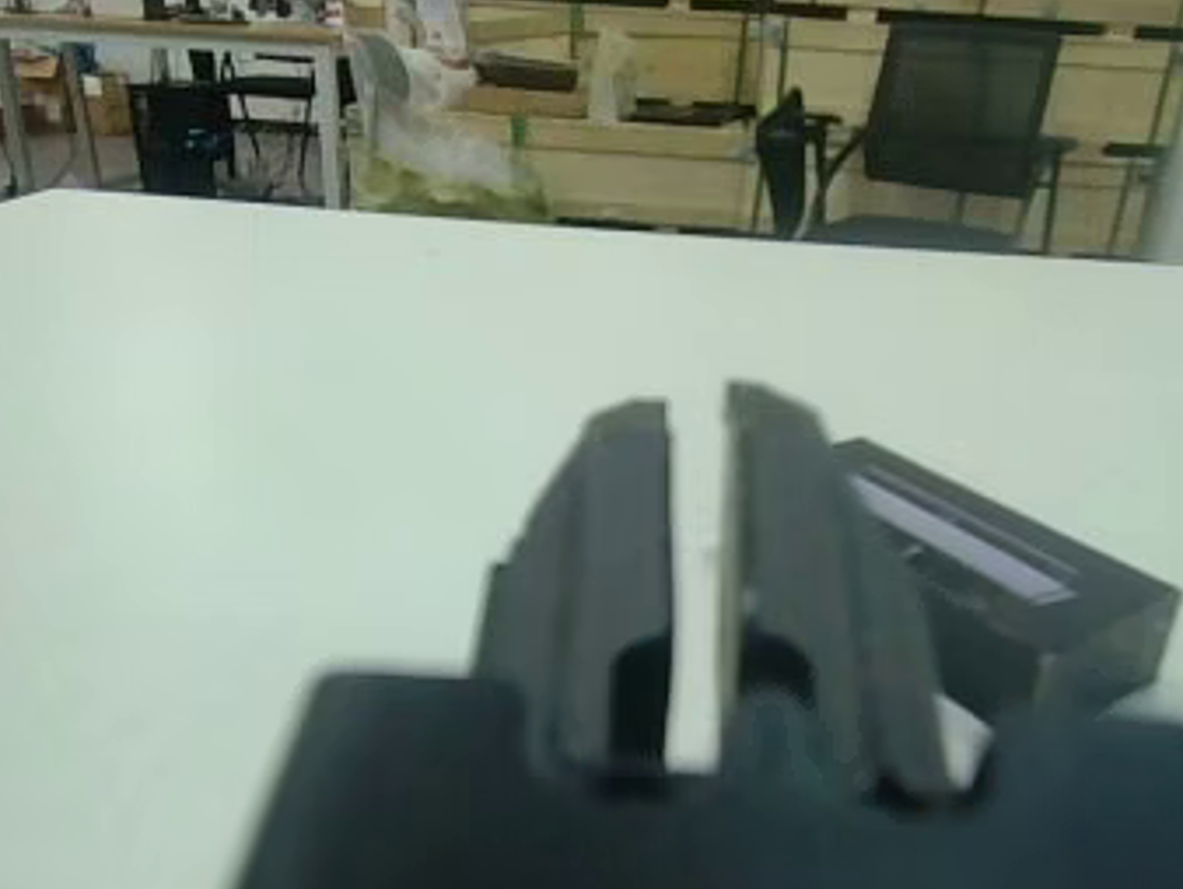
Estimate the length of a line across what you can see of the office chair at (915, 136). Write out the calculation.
Real span ≈ 68.3 cm
Endpoints: (757, 136), (1041, 136)
Span in the image = 1041 - 757 = 284 px
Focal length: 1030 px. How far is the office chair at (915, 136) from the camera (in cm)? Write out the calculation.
Depth = focal length · real span / span in the image = 1030 · 68.3 / 284 = 247.7 cm
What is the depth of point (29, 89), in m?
3.524
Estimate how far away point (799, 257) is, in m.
0.671
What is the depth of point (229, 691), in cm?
21.8
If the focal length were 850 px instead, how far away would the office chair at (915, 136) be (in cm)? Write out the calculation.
Depth = focal length · real span / span in the image = 850 · 68.3 / 284 = 204.4 cm
